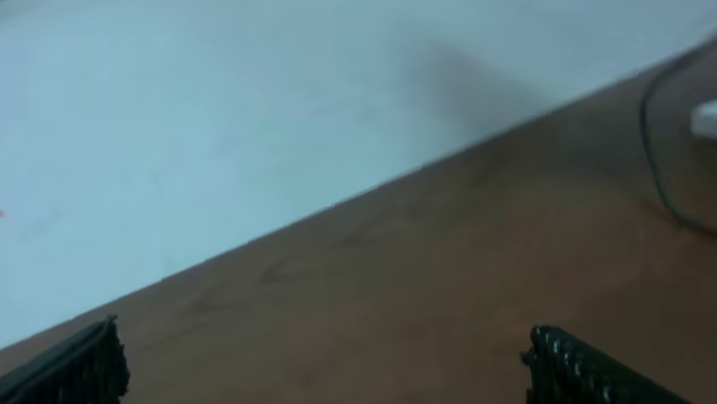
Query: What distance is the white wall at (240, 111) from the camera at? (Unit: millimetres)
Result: 563mm
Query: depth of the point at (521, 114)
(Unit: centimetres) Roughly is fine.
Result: 73cm
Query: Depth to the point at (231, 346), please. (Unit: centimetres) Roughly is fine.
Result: 44cm
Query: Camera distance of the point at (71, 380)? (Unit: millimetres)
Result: 76mm
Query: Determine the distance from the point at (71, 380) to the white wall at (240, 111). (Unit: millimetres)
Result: 520mm
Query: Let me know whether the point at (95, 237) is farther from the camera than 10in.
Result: yep
